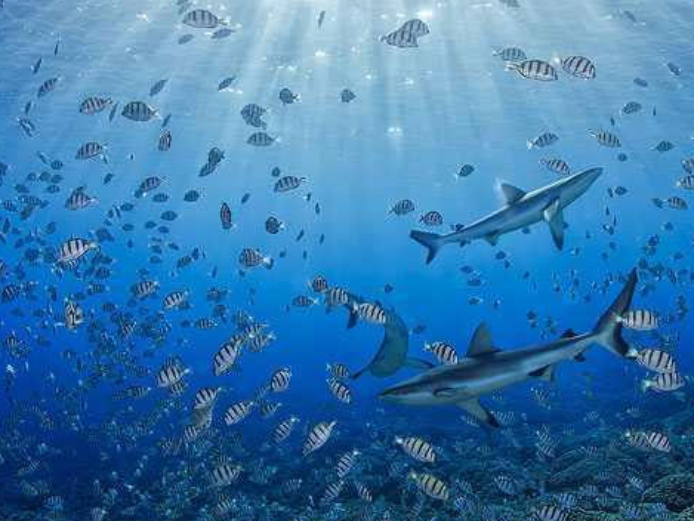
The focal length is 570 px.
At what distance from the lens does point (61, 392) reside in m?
15.0

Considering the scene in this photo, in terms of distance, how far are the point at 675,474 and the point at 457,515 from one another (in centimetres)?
392

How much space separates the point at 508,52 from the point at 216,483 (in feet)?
32.9

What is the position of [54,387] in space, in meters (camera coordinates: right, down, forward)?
(-21.28, 9.25, 41.60)

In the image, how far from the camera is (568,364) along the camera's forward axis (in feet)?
148

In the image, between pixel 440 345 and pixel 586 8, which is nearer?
pixel 440 345

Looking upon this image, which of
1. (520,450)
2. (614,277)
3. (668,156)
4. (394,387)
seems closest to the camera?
(394,387)

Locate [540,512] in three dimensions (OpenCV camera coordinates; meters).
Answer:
(2.36, 3.07, 6.75)

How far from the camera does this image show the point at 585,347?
4537 millimetres

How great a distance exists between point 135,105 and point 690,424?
16.1m

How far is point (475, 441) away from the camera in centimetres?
1846

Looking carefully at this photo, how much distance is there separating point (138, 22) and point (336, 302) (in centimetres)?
1945

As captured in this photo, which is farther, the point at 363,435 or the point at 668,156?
the point at 668,156

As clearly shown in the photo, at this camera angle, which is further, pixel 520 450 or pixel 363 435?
pixel 363 435

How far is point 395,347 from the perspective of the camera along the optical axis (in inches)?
231

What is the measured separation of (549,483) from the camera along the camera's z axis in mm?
11643

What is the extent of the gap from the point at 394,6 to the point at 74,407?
59.5ft

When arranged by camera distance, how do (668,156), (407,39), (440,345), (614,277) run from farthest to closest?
(668,156) → (614,277) → (407,39) → (440,345)

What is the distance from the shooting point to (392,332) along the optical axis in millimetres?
5910

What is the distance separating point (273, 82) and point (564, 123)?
18894 millimetres

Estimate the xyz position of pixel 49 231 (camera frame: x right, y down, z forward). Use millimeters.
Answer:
(-8762, -833, 16992)

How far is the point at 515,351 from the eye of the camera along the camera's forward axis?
467cm

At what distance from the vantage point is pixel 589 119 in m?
35.5
